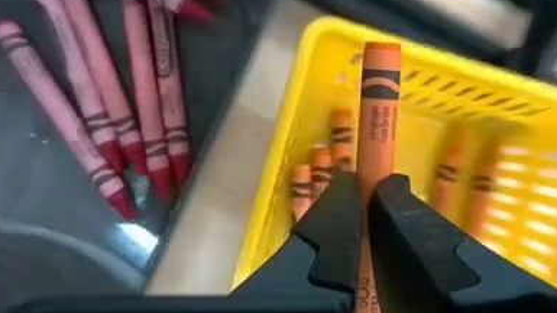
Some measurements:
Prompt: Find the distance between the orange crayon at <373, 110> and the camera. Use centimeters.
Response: 9.8 cm

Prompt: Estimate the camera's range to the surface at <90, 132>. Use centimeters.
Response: 19.4 cm

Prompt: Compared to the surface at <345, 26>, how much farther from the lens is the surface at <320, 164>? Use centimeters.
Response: 5.2 cm

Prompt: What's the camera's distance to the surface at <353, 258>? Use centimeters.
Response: 6.9 cm

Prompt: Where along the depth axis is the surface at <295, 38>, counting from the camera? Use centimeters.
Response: 20.2 cm

